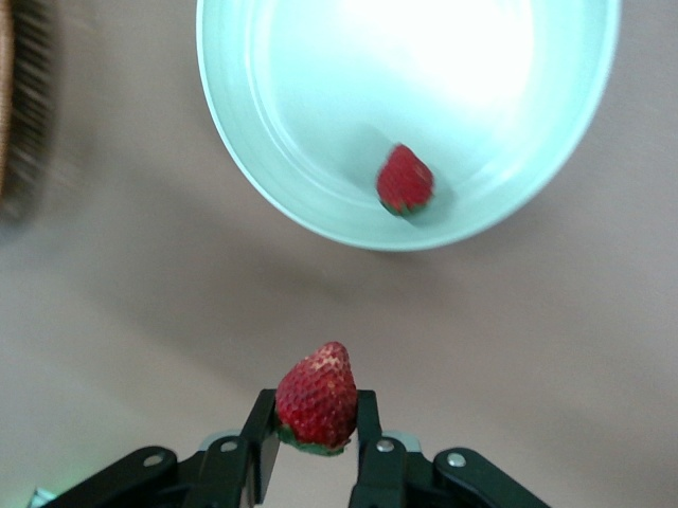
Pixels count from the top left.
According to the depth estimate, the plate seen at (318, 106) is 23 centimeters from the camera.
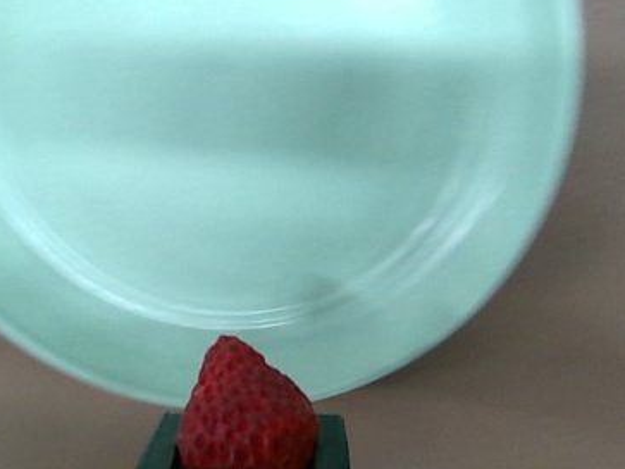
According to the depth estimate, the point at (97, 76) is 20 centimeters from the camera.
